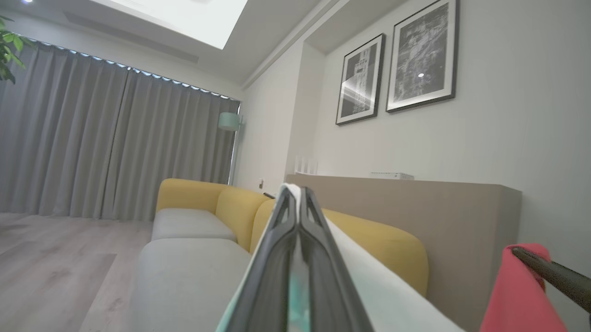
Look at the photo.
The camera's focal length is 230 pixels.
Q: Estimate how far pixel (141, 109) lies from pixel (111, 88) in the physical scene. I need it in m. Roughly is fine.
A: 0.42
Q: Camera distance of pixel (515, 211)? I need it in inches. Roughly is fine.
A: 33
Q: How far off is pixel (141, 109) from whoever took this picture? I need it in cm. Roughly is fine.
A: 303
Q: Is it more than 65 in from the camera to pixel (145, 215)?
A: yes
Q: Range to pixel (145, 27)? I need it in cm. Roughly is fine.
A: 253
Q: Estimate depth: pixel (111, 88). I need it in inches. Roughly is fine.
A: 112
